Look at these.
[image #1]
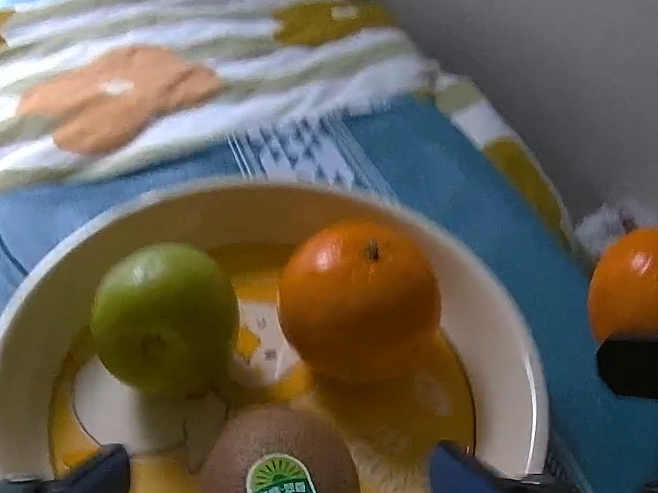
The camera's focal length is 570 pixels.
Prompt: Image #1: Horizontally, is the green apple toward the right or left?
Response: left

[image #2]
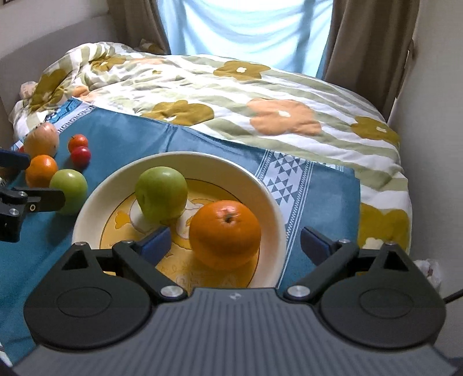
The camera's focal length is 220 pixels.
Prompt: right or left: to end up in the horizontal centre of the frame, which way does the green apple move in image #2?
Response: right

